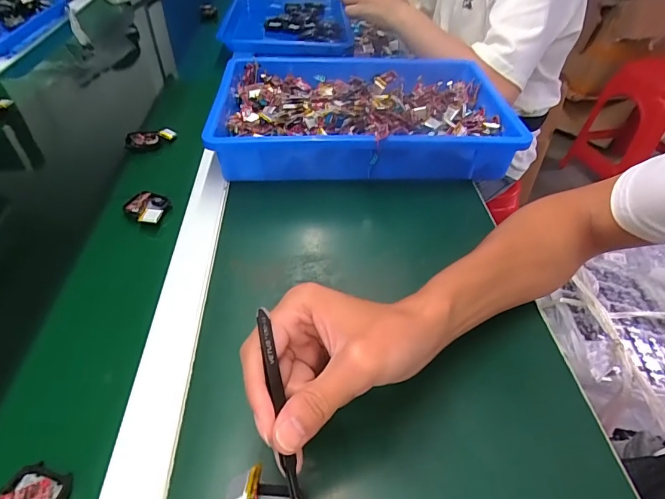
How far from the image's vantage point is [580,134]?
168.8cm

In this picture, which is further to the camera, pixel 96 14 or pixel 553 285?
pixel 96 14

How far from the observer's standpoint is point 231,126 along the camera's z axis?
0.529m

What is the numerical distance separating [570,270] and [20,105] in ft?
7.190

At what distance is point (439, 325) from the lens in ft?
0.905

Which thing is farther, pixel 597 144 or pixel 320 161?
pixel 597 144

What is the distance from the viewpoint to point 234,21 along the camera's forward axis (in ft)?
2.886

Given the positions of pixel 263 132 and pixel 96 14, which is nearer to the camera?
pixel 263 132

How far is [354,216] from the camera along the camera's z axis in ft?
1.607

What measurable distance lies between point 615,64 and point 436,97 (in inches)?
55.47

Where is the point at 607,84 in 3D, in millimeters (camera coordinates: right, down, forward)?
(1028, -615, 1568)

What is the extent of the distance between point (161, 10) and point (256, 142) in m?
1.383

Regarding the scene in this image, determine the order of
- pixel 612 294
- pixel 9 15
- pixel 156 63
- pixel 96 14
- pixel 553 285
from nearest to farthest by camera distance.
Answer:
pixel 553 285, pixel 612 294, pixel 9 15, pixel 96 14, pixel 156 63

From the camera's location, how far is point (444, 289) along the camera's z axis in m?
0.298

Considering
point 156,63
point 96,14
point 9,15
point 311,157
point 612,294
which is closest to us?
point 311,157

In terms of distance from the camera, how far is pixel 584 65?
1548mm

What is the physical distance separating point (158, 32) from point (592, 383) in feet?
5.619

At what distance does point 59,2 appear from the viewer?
37.13 inches

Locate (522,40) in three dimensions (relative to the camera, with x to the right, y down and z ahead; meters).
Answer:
(0.288, -0.317, 0.636)

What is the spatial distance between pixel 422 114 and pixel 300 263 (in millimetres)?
274

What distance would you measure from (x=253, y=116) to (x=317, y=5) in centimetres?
53.6

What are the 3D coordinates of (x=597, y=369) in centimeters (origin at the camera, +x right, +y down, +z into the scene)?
(38.2, 17.3, 60.6)

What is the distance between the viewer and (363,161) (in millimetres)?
480
